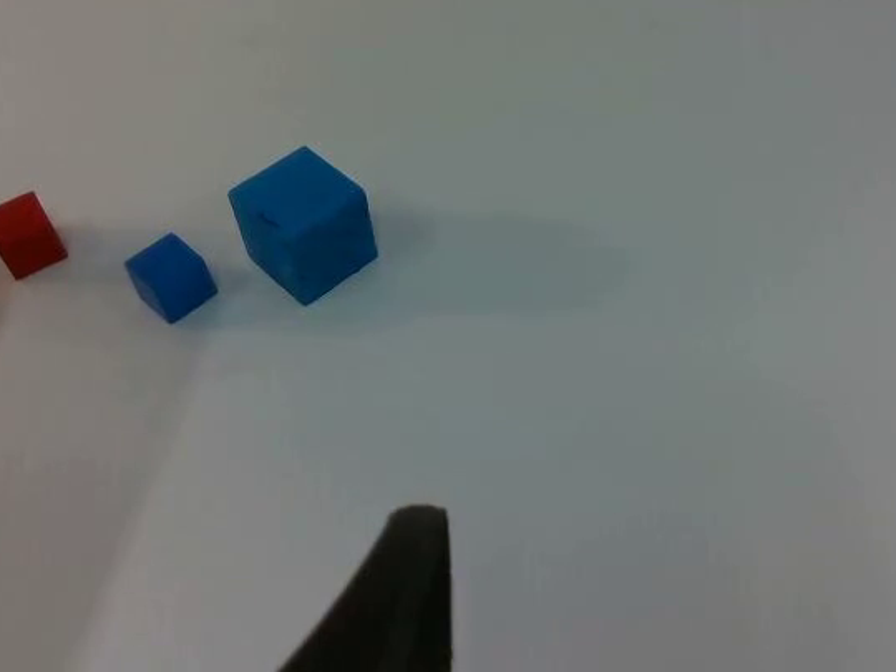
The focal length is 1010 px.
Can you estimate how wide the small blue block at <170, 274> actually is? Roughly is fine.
Roughly 0.04m.
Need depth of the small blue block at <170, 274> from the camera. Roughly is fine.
Roughly 0.49m.
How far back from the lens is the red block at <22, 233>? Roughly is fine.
Roughly 0.52m.
